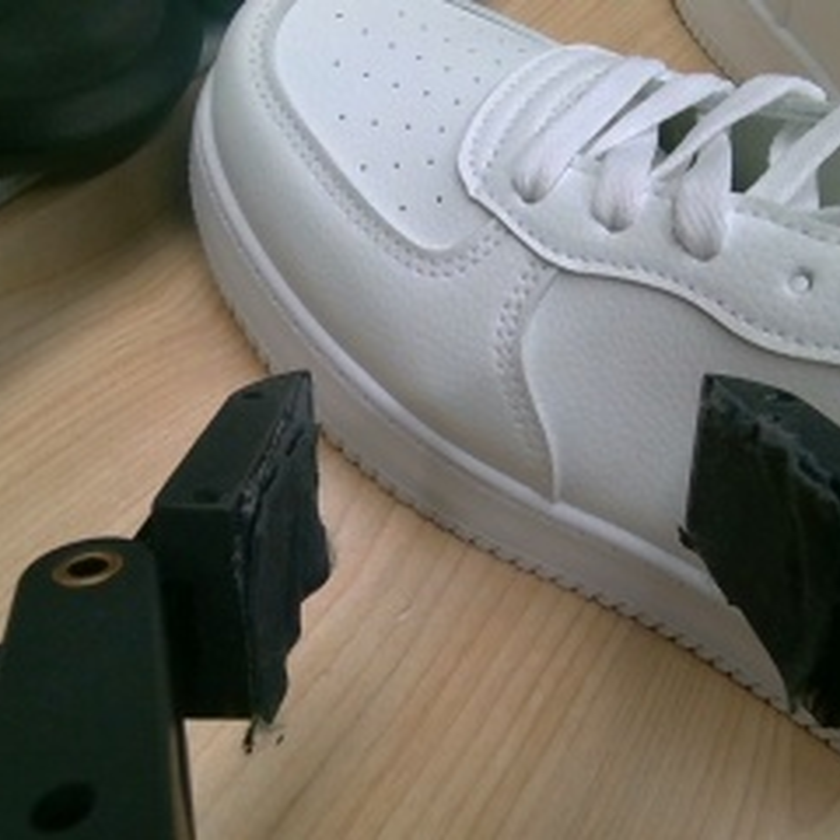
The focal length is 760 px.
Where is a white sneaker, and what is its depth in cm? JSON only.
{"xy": [509, 271], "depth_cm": 14.1}
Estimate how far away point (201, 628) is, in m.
0.073
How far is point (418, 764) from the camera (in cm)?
15.3
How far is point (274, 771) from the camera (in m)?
0.148
